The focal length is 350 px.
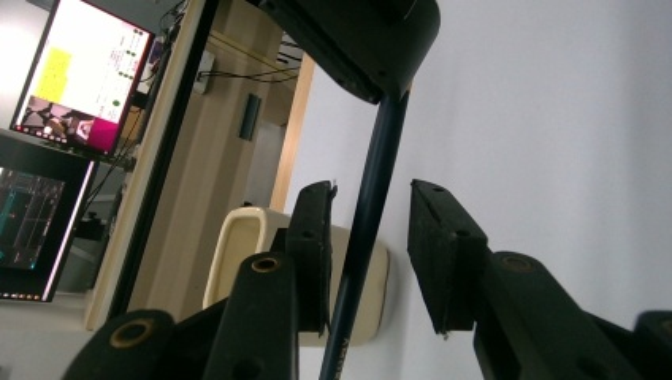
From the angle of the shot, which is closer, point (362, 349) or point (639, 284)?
point (639, 284)

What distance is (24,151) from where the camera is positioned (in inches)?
52.97

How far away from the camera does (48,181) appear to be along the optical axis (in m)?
1.38

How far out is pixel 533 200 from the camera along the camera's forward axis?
18.6cm

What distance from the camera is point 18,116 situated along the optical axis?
4.399 ft

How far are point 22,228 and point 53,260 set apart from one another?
0.531 ft

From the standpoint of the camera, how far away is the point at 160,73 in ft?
4.85

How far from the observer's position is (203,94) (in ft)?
4.55

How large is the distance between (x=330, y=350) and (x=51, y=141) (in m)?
1.75

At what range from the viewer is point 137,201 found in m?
1.22

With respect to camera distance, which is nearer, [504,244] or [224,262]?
[504,244]

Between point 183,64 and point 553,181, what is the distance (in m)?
1.13

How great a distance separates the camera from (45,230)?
1370 millimetres

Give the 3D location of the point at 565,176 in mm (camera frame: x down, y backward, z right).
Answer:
(-7, -176, 118)

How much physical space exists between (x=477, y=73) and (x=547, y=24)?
48 mm

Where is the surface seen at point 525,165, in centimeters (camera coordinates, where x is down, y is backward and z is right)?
(-1.3, -19.5, 10.7)

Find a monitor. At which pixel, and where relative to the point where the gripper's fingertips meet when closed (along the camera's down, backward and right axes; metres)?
[78,72], offset (-0.496, -1.307, -1.086)

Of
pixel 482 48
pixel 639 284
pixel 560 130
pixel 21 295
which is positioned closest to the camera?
pixel 639 284
